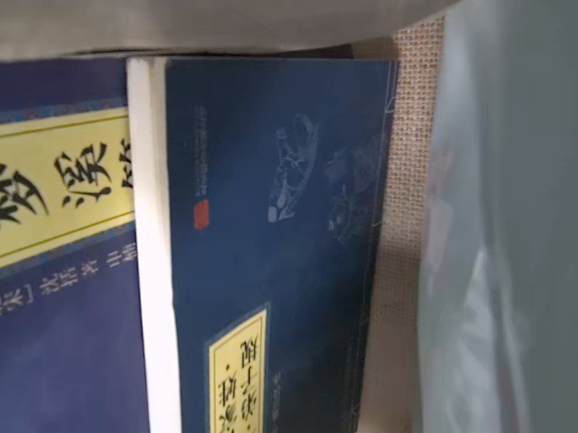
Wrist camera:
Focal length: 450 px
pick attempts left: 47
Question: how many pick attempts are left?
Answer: 47 attempts

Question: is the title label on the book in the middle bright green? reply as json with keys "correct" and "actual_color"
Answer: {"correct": false, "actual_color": "pale yellow"}

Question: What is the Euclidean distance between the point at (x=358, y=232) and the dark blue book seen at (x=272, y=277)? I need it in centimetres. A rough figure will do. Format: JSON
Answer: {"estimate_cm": 6}

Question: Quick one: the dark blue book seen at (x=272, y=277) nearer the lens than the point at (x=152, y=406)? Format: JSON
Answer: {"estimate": false}

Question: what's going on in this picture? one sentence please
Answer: dark blue books with chinese writing on pale yellow labels are lying on a coarse woven fabric, with greyish material along the top and right side.

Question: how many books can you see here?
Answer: two books

